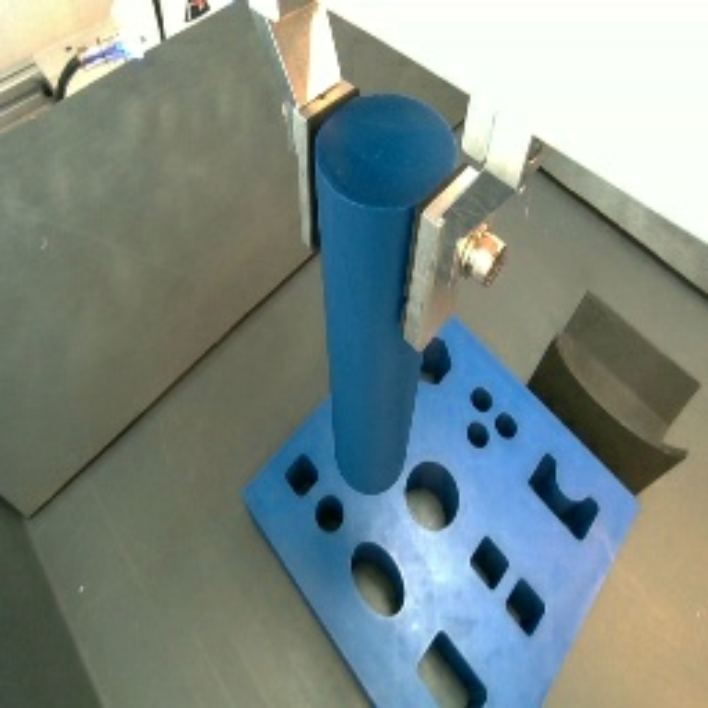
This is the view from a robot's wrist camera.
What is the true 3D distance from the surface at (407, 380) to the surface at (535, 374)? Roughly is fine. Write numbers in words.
thirty-one centimetres

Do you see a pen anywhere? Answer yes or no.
no

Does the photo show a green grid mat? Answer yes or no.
no

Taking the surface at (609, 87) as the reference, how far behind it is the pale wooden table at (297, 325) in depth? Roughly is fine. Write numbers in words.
no pale wooden table in this image

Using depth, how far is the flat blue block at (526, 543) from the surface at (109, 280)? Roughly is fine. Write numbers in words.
thirty-nine centimetres

